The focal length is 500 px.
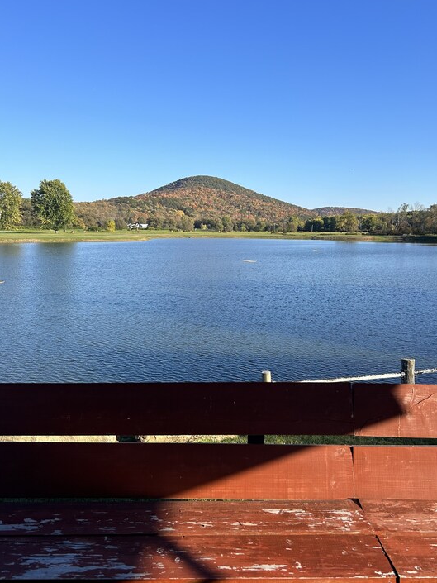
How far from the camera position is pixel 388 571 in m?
2.15

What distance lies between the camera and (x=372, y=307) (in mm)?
23894

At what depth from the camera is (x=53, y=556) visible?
88.7 inches

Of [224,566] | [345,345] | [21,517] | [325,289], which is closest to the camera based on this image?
[224,566]

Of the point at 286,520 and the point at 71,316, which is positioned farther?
the point at 71,316

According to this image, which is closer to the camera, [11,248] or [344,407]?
[344,407]

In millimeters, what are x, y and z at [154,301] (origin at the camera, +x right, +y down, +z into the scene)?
(-3279, 509, 25432)

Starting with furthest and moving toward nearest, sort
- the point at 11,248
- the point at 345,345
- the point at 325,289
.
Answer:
the point at 11,248 > the point at 325,289 > the point at 345,345

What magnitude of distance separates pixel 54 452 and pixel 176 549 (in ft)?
2.93

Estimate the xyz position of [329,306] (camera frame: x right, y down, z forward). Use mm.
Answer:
(5315, 718, 23974)

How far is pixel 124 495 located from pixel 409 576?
148cm

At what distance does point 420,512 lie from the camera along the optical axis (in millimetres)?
2637

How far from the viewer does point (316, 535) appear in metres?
2.42

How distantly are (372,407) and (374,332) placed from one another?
15.9m

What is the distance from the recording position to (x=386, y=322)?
1995cm

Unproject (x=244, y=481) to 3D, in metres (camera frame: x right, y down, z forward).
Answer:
(0.14, 1.05, 2.76)

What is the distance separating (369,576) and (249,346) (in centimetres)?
1338

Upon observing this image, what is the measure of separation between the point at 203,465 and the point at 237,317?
18.1m

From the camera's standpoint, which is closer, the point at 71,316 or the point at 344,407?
the point at 344,407

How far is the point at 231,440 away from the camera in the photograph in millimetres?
7016

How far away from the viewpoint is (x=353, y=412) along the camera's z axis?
2.74 metres

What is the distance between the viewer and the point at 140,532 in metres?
2.46

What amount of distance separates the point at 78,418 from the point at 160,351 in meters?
12.4
